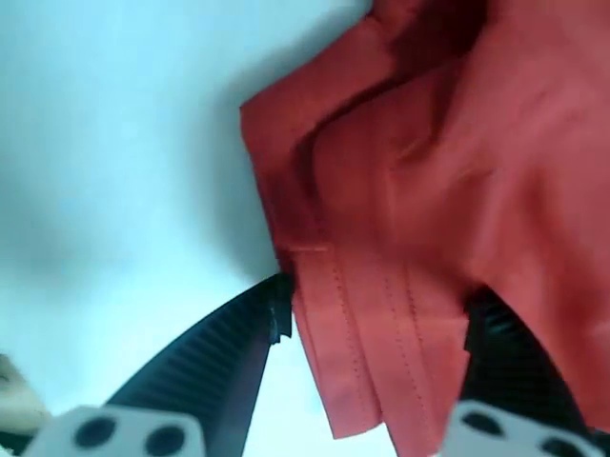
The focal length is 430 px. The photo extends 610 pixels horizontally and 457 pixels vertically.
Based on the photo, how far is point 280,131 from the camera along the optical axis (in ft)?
0.328

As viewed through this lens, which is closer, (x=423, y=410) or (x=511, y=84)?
(x=511, y=84)

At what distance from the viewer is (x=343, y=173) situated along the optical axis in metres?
0.100

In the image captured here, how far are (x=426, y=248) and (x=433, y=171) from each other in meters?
0.021

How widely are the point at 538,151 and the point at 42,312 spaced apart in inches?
5.36

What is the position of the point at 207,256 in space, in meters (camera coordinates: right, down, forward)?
(-0.029, 0.008, 0.116)

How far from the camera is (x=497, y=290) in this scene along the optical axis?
11.8 centimetres

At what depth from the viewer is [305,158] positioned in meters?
0.102

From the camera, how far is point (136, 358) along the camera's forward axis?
12.9cm

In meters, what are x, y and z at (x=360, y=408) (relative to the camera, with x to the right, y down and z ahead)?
(0.014, 0.056, 0.133)

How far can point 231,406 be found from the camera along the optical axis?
0.284 feet

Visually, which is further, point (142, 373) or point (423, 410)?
point (423, 410)

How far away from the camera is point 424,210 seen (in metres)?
0.103

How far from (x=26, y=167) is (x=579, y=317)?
0.493 feet

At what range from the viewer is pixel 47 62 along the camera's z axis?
9.6 cm

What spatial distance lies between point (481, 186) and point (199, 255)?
7.4 centimetres

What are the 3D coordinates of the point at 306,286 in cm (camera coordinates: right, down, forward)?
(-0.2, 1.6, 11.6)

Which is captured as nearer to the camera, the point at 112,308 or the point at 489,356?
the point at 489,356

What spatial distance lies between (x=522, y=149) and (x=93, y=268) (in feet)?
0.367

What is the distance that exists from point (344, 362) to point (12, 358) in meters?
0.098

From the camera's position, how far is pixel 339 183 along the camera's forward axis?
10.1 centimetres
